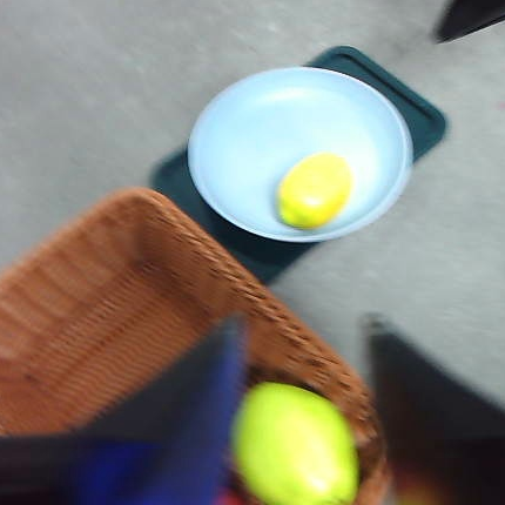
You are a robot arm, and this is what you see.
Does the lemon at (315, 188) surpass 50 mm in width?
yes

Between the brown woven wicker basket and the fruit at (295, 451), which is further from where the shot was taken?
the brown woven wicker basket

